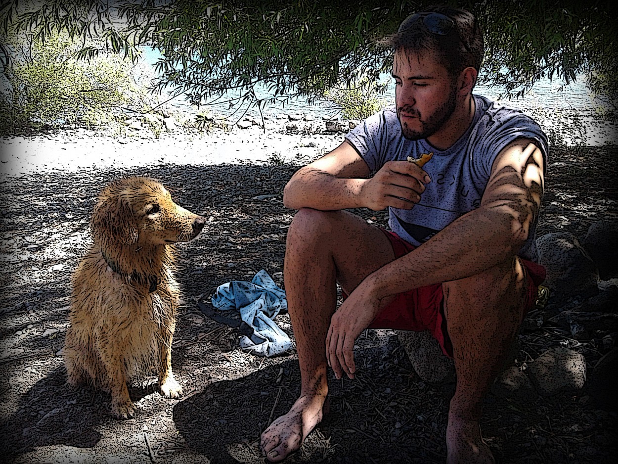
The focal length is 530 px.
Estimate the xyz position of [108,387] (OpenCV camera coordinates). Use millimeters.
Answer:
(-950, 734, 2529)

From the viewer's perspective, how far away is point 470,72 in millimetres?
2111

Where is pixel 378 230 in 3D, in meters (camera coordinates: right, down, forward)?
(0.29, -0.01, 2.23)

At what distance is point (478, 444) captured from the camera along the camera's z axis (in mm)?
2082

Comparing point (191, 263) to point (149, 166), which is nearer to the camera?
point (191, 263)

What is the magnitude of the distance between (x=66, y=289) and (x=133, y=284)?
156cm

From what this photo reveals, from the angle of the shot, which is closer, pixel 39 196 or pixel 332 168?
pixel 332 168

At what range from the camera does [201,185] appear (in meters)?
5.90

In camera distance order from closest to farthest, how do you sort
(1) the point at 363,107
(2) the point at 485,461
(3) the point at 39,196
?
(2) the point at 485,461, (3) the point at 39,196, (1) the point at 363,107

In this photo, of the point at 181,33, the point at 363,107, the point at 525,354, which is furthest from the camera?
the point at 363,107

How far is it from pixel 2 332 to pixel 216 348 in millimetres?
1323

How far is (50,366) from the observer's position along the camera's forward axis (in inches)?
112

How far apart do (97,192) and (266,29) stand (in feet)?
9.76

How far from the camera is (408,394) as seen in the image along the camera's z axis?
8.36ft

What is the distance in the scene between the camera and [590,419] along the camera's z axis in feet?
7.59

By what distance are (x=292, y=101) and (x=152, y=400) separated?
6.26 meters

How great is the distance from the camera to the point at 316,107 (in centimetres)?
887

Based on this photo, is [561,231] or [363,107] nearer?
[561,231]

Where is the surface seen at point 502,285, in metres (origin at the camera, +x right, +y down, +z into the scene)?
(0.69, 0.19, 1.90)

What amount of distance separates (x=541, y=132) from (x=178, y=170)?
16.9 feet

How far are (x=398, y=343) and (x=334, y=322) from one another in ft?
3.48

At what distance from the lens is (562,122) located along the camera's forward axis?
786 centimetres

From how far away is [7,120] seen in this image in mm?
6852
